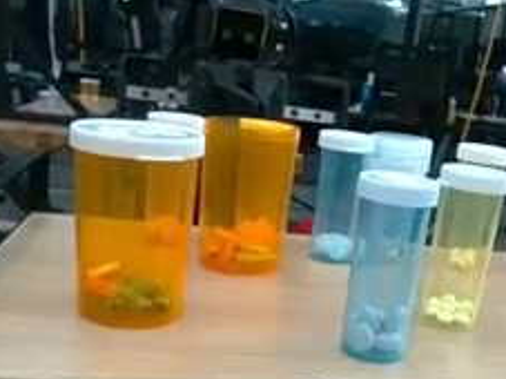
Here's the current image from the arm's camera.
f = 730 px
Considering only the image's vertical axis, the way the white cap located at (134,139) lies from the blue bottle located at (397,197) is up.
If the blue bottle were picked up and set down at the white cap located at (134,139), it would have traveled across the image to the left.
